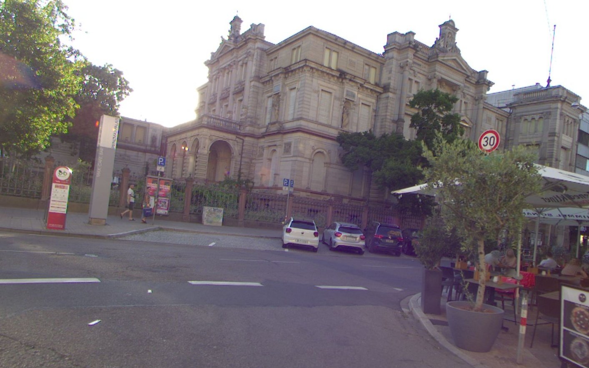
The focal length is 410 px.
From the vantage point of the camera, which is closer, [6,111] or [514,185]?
[514,185]

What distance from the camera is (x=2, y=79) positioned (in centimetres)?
1976

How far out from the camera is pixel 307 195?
35.0 m

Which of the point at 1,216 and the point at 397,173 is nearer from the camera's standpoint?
the point at 1,216

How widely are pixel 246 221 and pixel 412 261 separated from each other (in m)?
10.4

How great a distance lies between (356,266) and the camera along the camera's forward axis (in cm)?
1500

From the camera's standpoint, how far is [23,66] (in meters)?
20.6

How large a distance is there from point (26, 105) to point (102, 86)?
46.8 meters

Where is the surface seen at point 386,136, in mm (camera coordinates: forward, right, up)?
(36634, 8214, 4106)

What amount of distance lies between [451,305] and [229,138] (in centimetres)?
3345

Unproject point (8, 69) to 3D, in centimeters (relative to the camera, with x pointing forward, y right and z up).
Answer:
(2211, -1475, 564)

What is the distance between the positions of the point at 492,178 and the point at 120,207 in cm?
2009

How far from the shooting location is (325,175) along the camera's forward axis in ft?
119

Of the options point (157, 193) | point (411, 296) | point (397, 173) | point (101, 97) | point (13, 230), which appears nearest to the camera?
point (411, 296)

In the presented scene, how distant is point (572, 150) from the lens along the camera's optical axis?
48.4 m

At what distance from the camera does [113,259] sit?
9.52m

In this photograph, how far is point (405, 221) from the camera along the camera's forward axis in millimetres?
39886

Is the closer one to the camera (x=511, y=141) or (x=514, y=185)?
(x=514, y=185)

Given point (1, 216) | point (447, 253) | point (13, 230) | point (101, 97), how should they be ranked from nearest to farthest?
point (447, 253)
point (13, 230)
point (1, 216)
point (101, 97)

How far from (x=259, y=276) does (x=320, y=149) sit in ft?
87.3

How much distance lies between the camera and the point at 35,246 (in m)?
10.7

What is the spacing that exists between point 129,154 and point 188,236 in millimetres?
53166

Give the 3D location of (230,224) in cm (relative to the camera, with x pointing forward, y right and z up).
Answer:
(2490, -383, -236)
